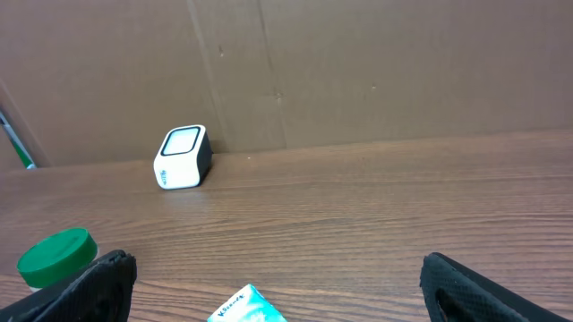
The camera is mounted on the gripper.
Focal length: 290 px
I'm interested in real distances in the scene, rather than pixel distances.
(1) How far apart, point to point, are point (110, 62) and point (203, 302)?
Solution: 60.9 cm
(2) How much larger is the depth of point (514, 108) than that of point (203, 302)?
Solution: 21.0 cm
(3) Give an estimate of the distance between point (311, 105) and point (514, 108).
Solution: 37.4 cm
